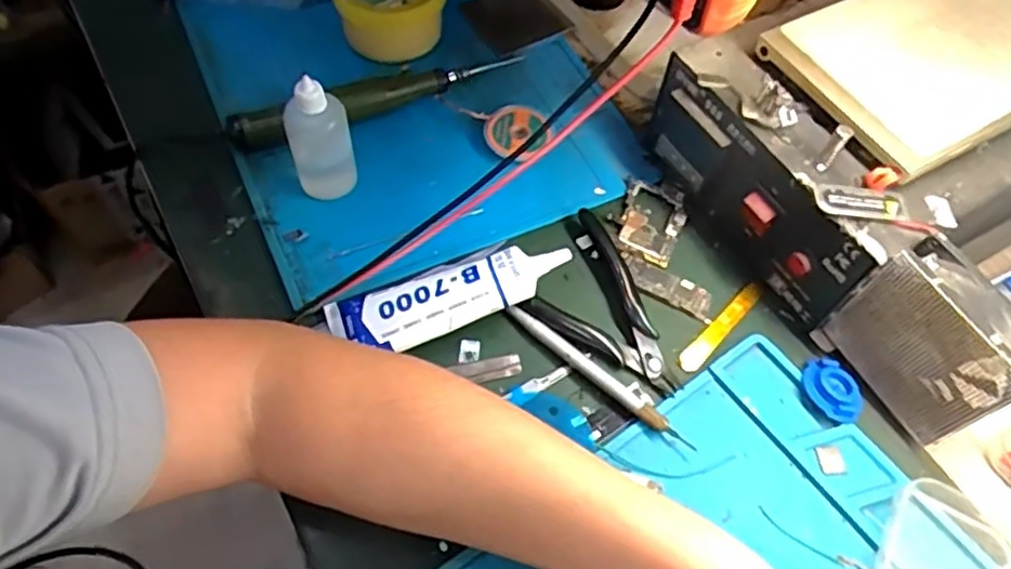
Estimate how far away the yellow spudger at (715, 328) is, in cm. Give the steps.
Edges: (760, 287), (681, 369)
Real size across the line of sight: about 6.7 cm
Size in pixels = sqrt((760 - 681)^2 + (369 - 287)^2) = 114 px
Focal length: about 700 px
Depth = focal length * real size / size in pixels = 700 * 6.7 / 114 = 41.1 cm
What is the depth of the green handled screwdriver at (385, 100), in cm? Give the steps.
Edges: (229, 136), (522, 57)
Real size across the line of sight: about 20.5 cm
Size in pixels = sqrt((522 - 229)^2 + (136 - 57)^2) = 303 px
Depth = focal length * real size / size in pixels = 700 * 20.5 / 303 = 47.4 cm
